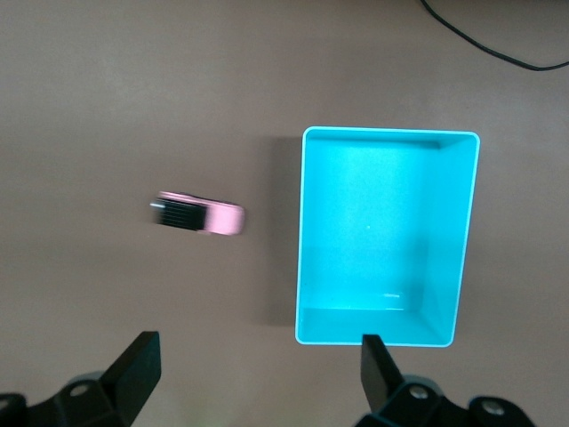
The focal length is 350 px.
Estimate the distance that separates the point at x=202, y=246 and the point at x=488, y=87. Report lengths in m. Leave out the unit. 0.533
How far away from the viewer does the turquoise bin at x=387, y=132 sit? Report lengths in m. Leave out the unit. 0.453
Any idea how far the pink jeep toy at x=197, y=216 is from the turquoise bin at x=387, y=132? Report lengths in m. Leave out the unit. 0.318
Depth estimate for the point at x=488, y=87, please. Report lengths in m. Leave out the unit. 0.542
Is the pink jeep toy at x=197, y=216 less than 1 m away from where the picture was taken? Yes.
